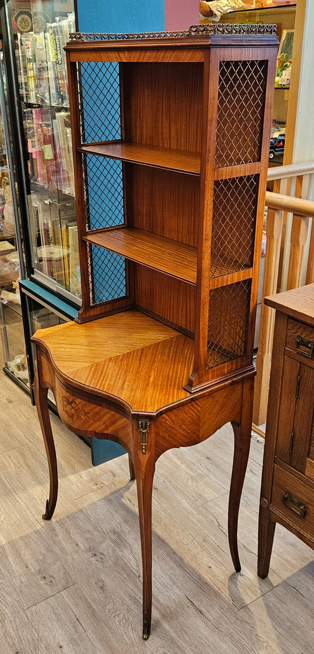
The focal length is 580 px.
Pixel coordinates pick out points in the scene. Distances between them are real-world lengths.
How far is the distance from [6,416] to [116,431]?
1359 mm

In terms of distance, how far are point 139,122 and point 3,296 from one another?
1.71m

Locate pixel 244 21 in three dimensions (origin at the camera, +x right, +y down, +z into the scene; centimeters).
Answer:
(65, -228, 431)

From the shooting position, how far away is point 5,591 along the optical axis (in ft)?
6.23

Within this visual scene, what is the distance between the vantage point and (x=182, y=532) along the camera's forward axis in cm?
213

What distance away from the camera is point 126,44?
1.51 metres

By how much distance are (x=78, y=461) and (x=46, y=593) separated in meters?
0.70

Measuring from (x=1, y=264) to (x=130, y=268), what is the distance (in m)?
1.43

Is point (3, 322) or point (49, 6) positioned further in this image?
point (3, 322)

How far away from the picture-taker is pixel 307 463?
5.42 ft

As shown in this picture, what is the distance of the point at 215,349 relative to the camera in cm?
174

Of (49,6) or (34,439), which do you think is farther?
(34,439)

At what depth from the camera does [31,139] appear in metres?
2.55

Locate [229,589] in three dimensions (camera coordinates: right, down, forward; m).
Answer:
(0.24, 0.86, 1.89)

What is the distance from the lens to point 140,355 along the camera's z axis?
178 cm

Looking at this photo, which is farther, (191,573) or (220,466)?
(220,466)

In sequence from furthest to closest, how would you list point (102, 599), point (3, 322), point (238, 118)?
point (3, 322)
point (102, 599)
point (238, 118)

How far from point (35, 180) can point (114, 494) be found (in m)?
1.44

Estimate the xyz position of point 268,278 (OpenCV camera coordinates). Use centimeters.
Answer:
(47, -21, 245)

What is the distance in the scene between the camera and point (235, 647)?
1704 millimetres

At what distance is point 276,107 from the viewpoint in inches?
162

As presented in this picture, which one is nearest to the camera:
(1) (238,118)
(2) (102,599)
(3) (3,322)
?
(1) (238,118)

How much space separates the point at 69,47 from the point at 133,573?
67.2 inches
